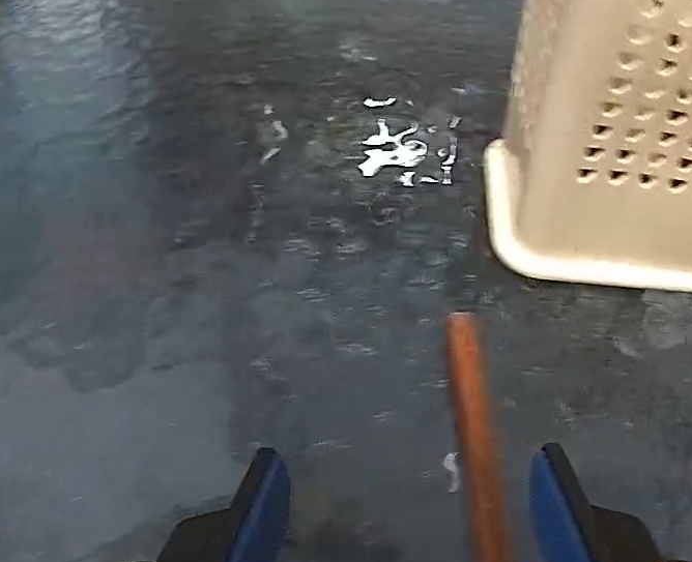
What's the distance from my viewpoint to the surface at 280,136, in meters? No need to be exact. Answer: About 0.22m.
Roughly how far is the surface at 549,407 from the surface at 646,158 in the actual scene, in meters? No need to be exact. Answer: Around 0.07m, point to point.
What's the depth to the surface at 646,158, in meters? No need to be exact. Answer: The surface at 646,158 sits about 0.15m away.
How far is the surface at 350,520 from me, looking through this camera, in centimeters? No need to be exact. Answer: Roughly 14cm.
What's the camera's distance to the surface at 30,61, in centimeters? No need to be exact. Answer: That's 26cm.
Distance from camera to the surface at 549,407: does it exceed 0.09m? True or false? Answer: true
